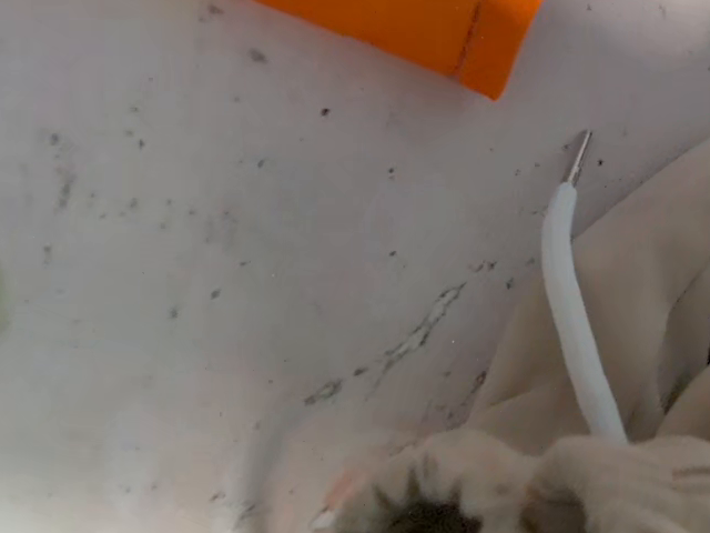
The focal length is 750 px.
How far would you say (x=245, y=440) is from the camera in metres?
0.150

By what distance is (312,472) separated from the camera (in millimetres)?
154

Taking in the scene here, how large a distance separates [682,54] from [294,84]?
86mm

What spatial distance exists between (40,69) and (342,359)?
6.4 centimetres

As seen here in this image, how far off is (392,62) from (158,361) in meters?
0.062

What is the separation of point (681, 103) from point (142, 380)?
0.120 meters

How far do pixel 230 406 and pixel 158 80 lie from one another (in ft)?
0.175

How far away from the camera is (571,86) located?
15.3 cm

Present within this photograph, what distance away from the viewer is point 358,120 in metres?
0.145

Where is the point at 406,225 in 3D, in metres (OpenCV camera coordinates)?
(0.011, -0.007, 0.150)

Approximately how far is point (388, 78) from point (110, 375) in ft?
0.215

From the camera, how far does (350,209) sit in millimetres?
147

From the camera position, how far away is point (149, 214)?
0.459 ft

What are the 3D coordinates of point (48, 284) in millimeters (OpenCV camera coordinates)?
(-44, 2, 139)

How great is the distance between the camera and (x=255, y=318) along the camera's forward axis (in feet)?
0.481

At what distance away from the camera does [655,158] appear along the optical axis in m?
0.161

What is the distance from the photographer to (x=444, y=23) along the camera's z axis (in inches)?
5.08

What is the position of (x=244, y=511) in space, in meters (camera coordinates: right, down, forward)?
(-0.017, 0.041, 0.152)
